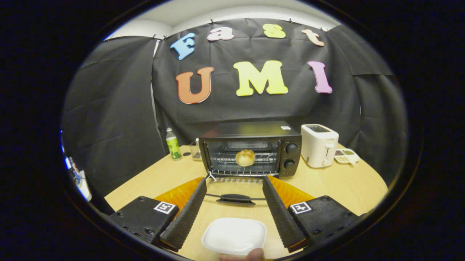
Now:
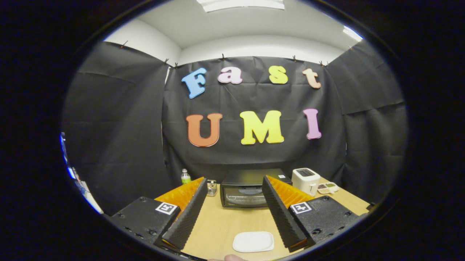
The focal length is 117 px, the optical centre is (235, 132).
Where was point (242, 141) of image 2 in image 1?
[238, 92]
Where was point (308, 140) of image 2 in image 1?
[317, 93]
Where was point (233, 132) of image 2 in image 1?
[226, 84]
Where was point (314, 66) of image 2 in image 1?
[313, 29]
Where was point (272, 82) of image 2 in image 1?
[268, 36]
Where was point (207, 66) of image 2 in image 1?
[196, 31]
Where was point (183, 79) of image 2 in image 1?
[172, 46]
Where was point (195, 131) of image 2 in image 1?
[186, 89]
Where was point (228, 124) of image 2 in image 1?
[220, 76]
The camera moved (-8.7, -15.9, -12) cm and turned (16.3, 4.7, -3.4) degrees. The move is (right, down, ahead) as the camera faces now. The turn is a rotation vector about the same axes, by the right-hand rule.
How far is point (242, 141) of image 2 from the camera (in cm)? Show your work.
Match in image 1: (238, 92)
Lens distortion: too large to triangulate
Depth by eye ≈ 90.8 cm
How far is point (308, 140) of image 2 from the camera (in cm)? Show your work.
Match in image 1: (317, 93)
Lens distortion: too large to triangulate
Depth by eye ≈ 86.5 cm
